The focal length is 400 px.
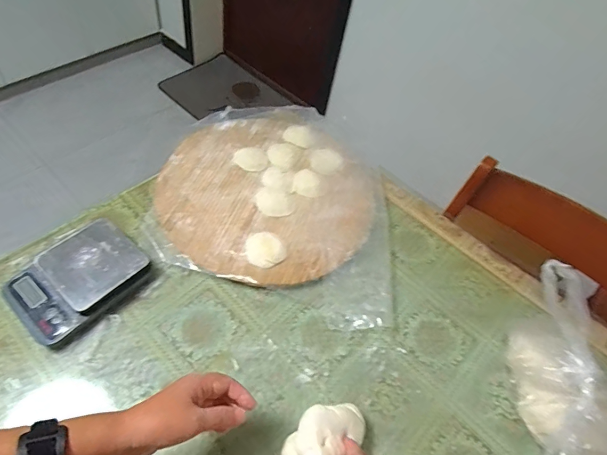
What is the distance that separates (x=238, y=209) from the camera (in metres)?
0.703

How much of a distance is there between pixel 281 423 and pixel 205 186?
1.386ft

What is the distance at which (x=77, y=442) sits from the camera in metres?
0.336

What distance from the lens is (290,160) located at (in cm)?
78.1

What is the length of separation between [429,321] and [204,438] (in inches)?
15.00

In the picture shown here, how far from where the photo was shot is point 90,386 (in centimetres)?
51.2

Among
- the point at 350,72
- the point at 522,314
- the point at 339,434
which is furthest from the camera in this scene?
the point at 350,72

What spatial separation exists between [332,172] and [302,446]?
1.611 feet

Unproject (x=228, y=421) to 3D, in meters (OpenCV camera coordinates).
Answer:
(-0.078, 0.200, 0.404)

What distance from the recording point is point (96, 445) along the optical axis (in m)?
0.341

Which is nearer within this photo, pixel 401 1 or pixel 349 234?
pixel 349 234

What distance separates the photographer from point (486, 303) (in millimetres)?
684

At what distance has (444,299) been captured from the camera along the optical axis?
68.1cm

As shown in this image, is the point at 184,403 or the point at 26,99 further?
the point at 26,99

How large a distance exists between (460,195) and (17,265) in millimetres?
790

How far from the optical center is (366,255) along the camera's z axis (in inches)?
26.88

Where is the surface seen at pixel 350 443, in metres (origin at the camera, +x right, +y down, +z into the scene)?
(0.054, 0.249, 0.461)

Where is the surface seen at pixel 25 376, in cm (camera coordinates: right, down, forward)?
(-37.1, 20.0, 50.9)

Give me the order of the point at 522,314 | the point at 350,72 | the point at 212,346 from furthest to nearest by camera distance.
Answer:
the point at 350,72 → the point at 522,314 → the point at 212,346

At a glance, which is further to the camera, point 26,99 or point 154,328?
point 26,99

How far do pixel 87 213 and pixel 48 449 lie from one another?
1.443 feet

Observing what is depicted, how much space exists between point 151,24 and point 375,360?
2316 millimetres

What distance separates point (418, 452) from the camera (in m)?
0.528
